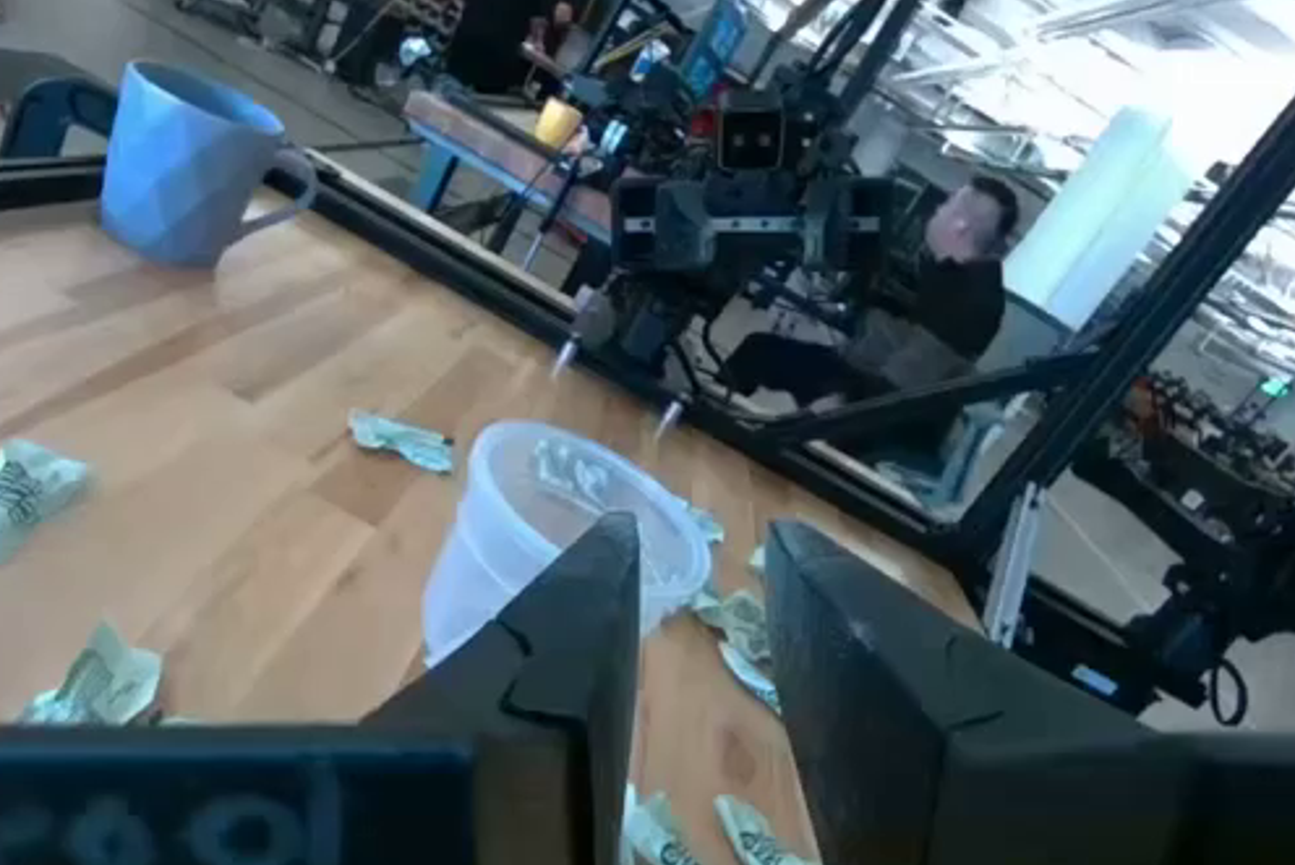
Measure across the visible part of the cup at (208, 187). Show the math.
Actual size ≈ 12.1 cm
Edges: (193, 266), (229, 87)
Size in pixels = √((229 − 193)² + (266 − 87)²) = 183 px
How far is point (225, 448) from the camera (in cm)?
39.2
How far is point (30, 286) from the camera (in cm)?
42.0
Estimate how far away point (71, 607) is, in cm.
27.8
